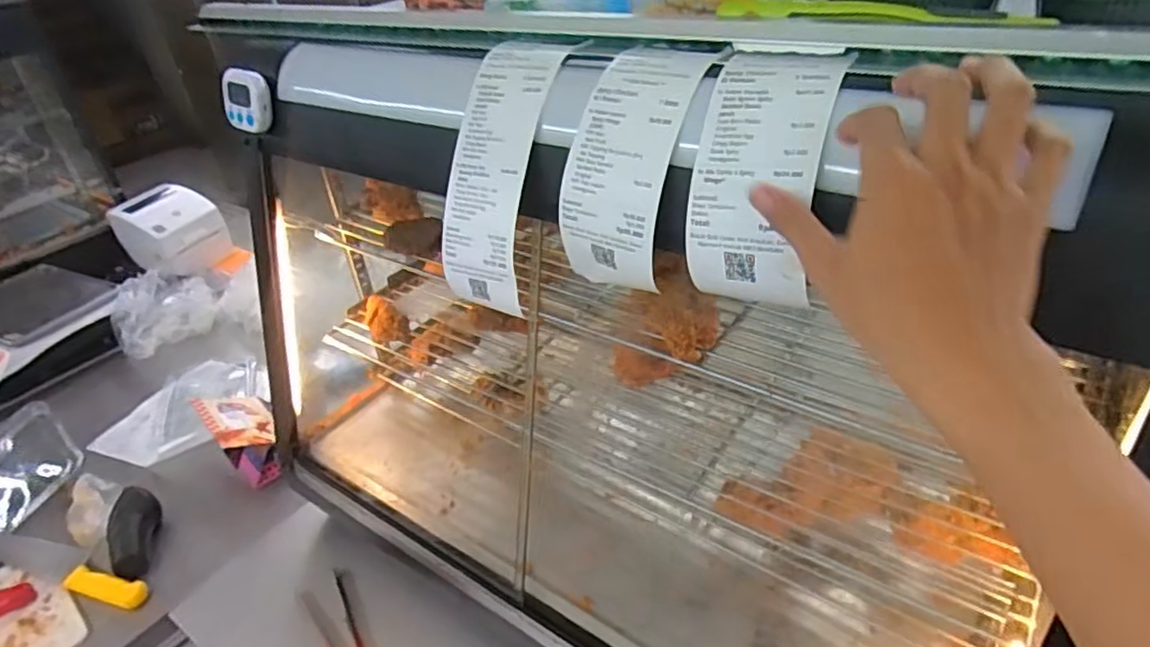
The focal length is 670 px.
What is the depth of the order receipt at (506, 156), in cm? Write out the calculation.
Edge pixels: (530, 43), (472, 302)
True size ~ 21.8 cm
Size in pixels = sqrt((530 - 472)**2 + (302 - 43)**2) = 265 px
Distance = focal length * true size / size in pixels = 670 * 21.8 / 265 = 55.1 cm
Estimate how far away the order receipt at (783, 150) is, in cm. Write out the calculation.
Edge pixels: (783, 54), (739, 299)
True size ~ 15.9 cm
Size in pixels = sqrt((783 - 739)**2 + (299 - 54)**2) = 249 px
Distance = focal length * true size / size in pixels = 670 * 15.9 / 249 = 42.8 cm
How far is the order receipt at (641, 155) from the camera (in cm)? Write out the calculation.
Edge pixels: (657, 48), (595, 282)
True size ~ 17.6 cm
Size in pixels = sqrt((657 - 595)**2 + (282 - 48)**2) = 242 px
Distance = focal length * true size / size in pixels = 670 * 17.6 / 242 = 48.7 cm
